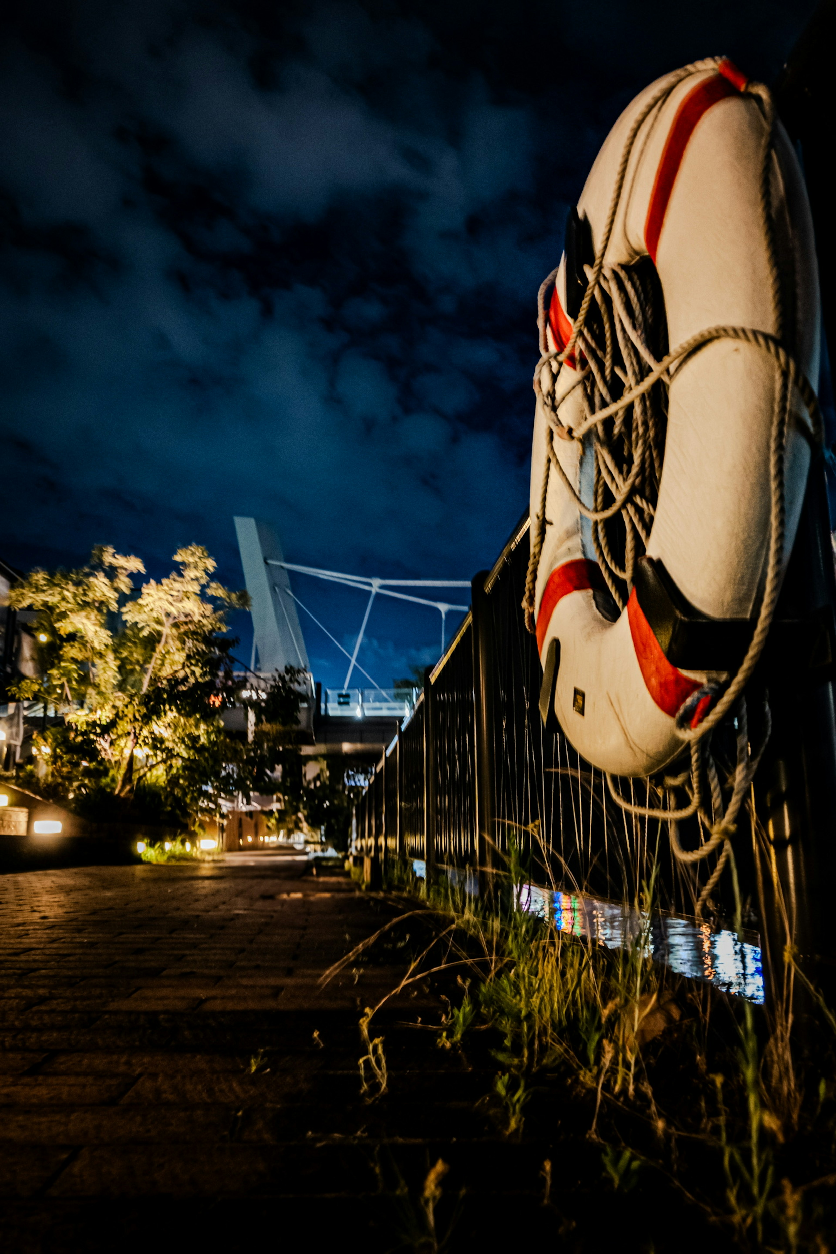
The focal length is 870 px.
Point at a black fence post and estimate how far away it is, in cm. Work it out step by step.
Position in the image: (483, 726)
Edges: (480, 571), (488, 892)
Size in pixels = √((488 - 480)² + (892 - 571)²) = 321 px
Real size ≈ 108.4 cm
Distance from the camera = focal length · real size / size in pixels = 870 · 108.4 / 321 = 293.8 cm
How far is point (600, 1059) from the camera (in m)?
1.505
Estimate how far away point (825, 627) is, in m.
1.419
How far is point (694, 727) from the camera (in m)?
1.506
